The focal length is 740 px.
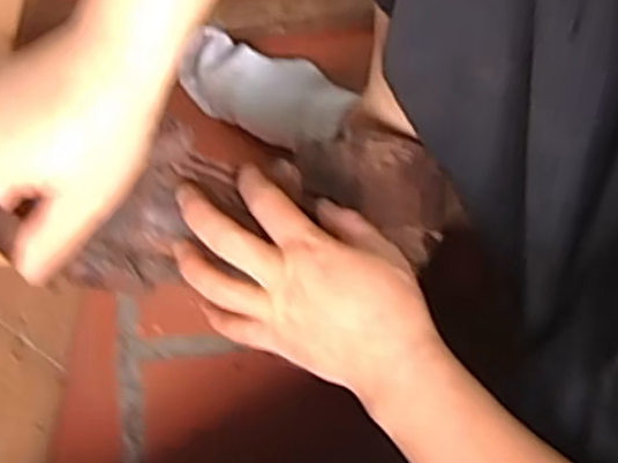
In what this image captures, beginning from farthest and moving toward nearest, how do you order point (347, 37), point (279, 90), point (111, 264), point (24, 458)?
point (347, 37)
point (279, 90)
point (24, 458)
point (111, 264)

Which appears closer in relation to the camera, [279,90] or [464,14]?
[464,14]

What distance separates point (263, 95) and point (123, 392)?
27.7 centimetres

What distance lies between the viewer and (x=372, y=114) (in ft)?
1.92

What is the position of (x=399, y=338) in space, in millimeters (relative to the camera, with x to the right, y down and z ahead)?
(45, 55, 388)

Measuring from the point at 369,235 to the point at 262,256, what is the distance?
0.218 ft

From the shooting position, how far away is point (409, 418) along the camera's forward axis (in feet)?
1.25

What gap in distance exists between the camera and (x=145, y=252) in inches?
16.98

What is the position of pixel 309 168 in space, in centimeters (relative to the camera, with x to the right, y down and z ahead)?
(-0.1, -4.3, 52.4)

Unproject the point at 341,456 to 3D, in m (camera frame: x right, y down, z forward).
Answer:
(0.021, 0.146, 0.478)

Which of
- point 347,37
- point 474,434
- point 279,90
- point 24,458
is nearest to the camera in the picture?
point 474,434

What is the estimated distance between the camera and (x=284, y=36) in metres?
0.71

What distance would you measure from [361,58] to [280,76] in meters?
0.10

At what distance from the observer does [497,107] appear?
1.376 feet

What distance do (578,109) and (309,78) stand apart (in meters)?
0.32

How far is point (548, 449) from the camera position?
36.7 cm

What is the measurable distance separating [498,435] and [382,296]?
3.49 inches

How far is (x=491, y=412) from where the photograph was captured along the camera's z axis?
0.37 meters

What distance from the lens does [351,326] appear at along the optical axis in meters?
0.40

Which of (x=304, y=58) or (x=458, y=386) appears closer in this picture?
(x=458, y=386)

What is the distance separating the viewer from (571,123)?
391 mm

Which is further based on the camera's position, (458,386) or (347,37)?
(347,37)

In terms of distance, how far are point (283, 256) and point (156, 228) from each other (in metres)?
0.08
